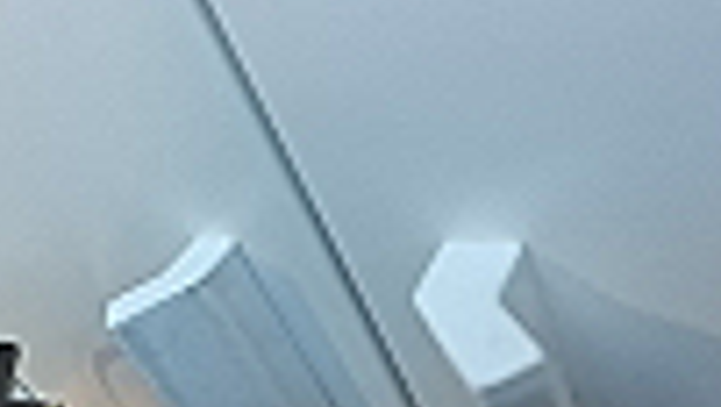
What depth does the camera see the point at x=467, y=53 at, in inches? 3.5
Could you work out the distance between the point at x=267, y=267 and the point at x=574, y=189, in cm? 7.3
